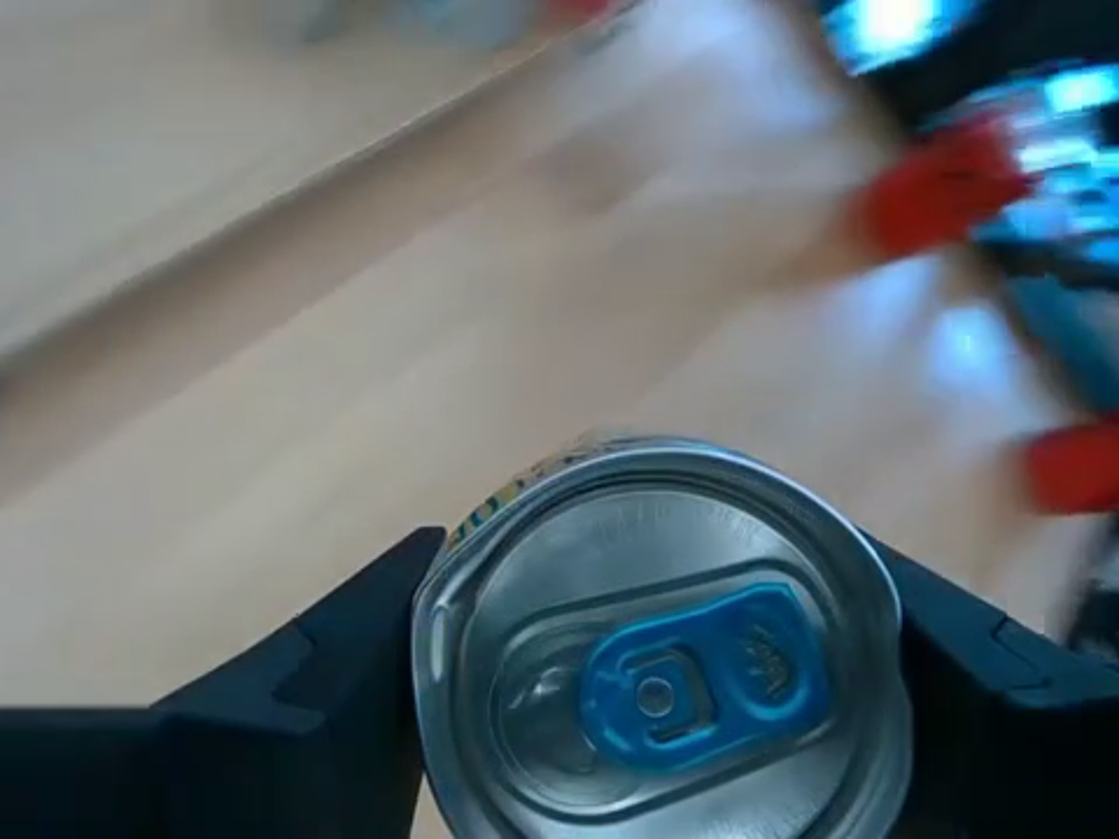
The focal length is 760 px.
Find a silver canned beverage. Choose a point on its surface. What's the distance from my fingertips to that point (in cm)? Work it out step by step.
Where the fingertips would meet: at (599, 559), depth ≈ 11.0 cm
Silver canned beverage: at (658, 688), depth ≈ 7.7 cm
Forward = object depth - fingertip depth = 7.7 - 11.0 = -3.3 cm
Right of the fingertips ≈ 0.3 cm
Down from the fingertips ≈ 0.8 cm
Total distance = √(forward² + right² + down²) = √((-3.3)² + 0.3² + 0.8²) = 3.4 cm
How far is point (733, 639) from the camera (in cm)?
7.8
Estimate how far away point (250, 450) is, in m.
0.31
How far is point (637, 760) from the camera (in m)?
0.08
